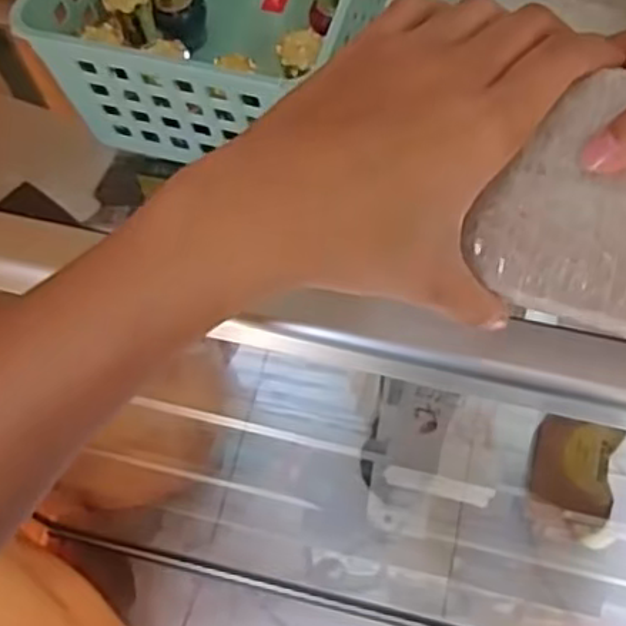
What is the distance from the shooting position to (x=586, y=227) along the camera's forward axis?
28.1cm

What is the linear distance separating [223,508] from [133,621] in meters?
0.214

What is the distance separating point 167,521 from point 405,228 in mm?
1113

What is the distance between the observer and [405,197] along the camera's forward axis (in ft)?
0.845

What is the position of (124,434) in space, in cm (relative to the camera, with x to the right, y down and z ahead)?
(-28.1, 18.1, 125.7)

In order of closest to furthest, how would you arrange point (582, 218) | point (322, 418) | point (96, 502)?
1. point (582, 218)
2. point (322, 418)
3. point (96, 502)

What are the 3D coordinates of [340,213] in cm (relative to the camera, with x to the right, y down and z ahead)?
(0.8, -3.1, 25.5)

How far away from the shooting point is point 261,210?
247mm

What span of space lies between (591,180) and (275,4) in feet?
0.791

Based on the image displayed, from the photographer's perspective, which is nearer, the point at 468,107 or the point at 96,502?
the point at 468,107

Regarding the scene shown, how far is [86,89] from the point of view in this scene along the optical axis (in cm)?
37.4

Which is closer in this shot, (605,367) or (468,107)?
(468,107)

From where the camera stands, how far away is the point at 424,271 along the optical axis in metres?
0.274

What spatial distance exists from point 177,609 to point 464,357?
41.24 inches

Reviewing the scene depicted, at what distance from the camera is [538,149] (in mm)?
286

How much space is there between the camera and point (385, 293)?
275 millimetres

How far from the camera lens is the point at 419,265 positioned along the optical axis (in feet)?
0.894

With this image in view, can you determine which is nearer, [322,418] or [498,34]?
[498,34]

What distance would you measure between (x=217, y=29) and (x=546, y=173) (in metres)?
0.237

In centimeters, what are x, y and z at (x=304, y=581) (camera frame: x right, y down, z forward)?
(-1.1, 36.6, 113.7)

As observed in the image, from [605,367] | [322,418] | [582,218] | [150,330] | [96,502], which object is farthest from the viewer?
[96,502]

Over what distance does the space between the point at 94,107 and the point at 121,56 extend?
38 millimetres

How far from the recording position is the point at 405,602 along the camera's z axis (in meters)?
1.111
